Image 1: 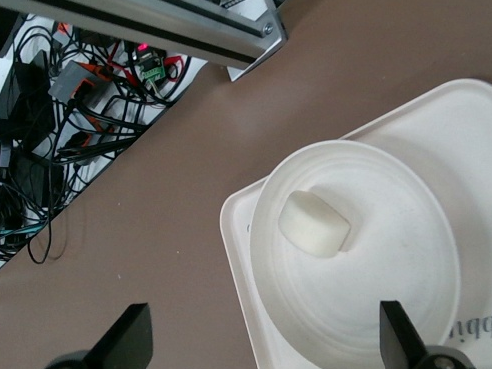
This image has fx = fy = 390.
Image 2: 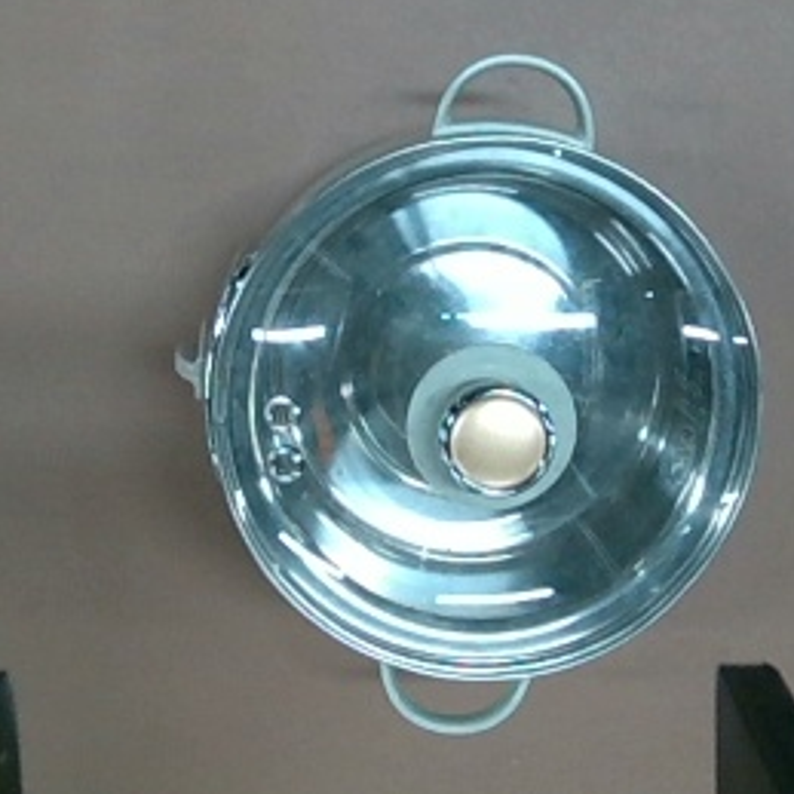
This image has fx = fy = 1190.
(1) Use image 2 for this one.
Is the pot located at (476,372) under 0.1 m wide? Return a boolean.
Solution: False
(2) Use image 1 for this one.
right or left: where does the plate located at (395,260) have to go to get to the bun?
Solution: Left.
